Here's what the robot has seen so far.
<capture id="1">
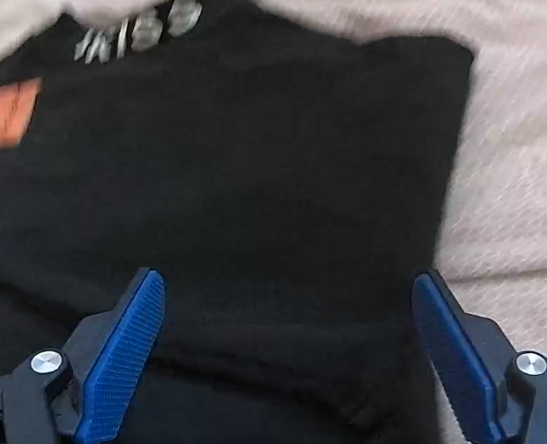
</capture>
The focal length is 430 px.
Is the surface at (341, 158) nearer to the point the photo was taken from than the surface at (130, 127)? yes
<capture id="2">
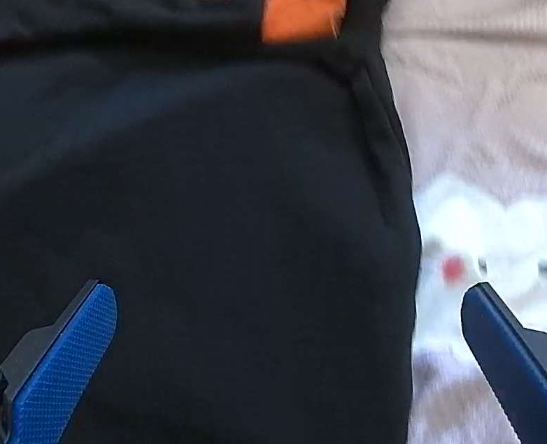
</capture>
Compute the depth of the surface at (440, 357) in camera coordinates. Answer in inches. 6.8 inches
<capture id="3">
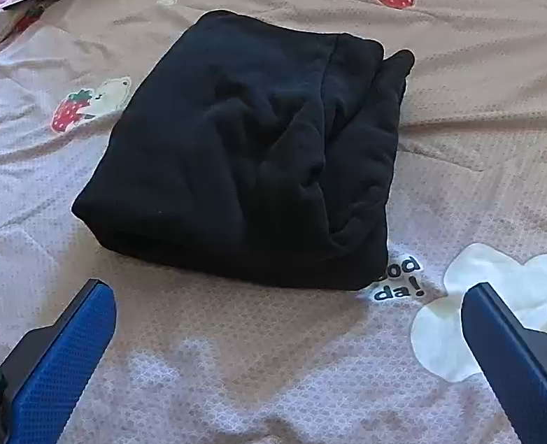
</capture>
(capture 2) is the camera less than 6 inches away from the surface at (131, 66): no
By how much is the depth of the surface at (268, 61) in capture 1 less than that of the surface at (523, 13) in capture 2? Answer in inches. 2.3 inches
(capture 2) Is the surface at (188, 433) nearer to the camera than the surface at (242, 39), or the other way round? the surface at (188, 433)
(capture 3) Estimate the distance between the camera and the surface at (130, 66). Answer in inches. 17.9 inches
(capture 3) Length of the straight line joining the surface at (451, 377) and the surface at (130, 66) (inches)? 17.5 inches
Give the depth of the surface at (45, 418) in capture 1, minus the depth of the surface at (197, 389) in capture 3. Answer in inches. -6.5 inches
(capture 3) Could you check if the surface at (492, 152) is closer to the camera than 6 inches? no
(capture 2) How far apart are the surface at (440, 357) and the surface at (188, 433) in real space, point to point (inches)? 4.4 inches
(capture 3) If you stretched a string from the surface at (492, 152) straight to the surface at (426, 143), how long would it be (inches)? 2.2 inches
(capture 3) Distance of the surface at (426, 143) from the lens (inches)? 12.8 inches
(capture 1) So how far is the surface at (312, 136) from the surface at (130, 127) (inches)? 3.5 inches
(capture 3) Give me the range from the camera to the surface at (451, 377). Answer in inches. 8.4 inches
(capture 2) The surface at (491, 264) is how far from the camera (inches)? 7.4 inches
